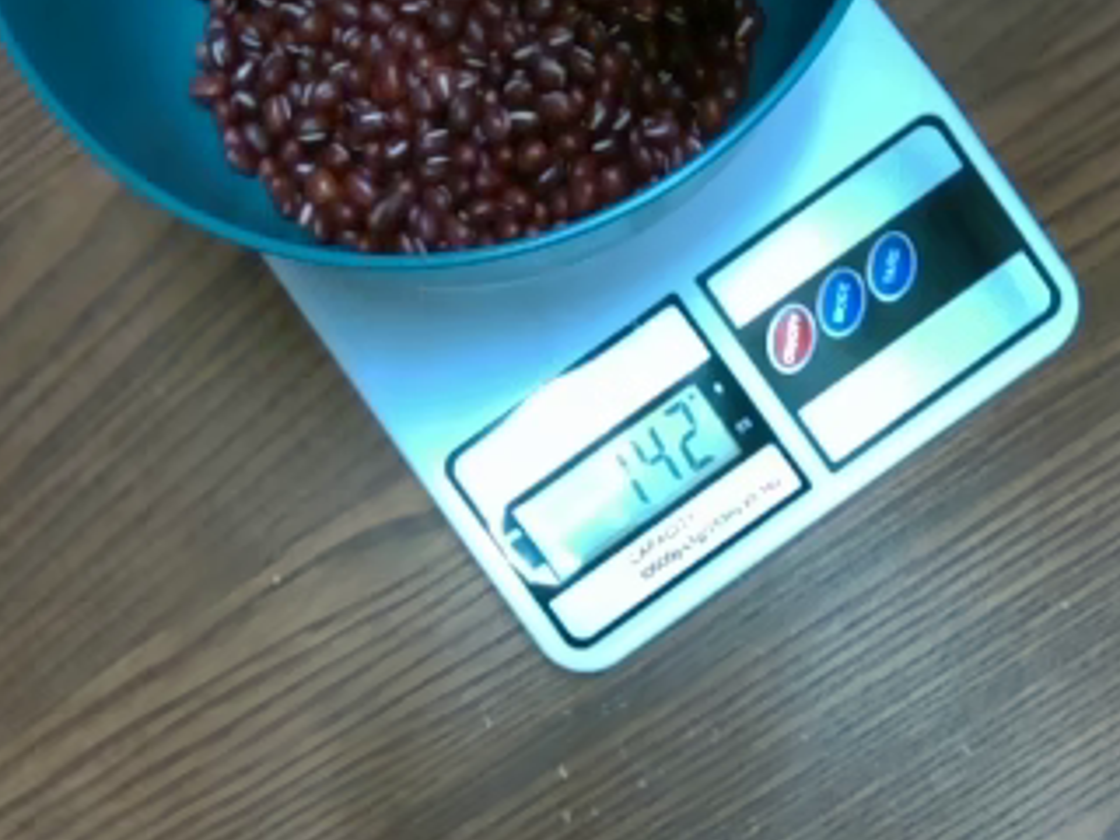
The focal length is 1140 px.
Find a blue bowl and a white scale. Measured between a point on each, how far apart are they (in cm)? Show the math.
Blue bowl: at (92, 12), depth ≈ 22.4 cm
White scale: at (645, 400), depth ≈ 26.6 cm
Difference across the image ≈ 13.2 cm
Depth difference = 26.6 - 22.4 = 4.2 cm
Total distance = √(difference across the image² + depth difference²) = √(13.2² + 4.2²) = 13.9 cm
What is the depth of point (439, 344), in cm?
26.8
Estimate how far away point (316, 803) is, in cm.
28.6
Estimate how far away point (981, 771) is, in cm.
27.6
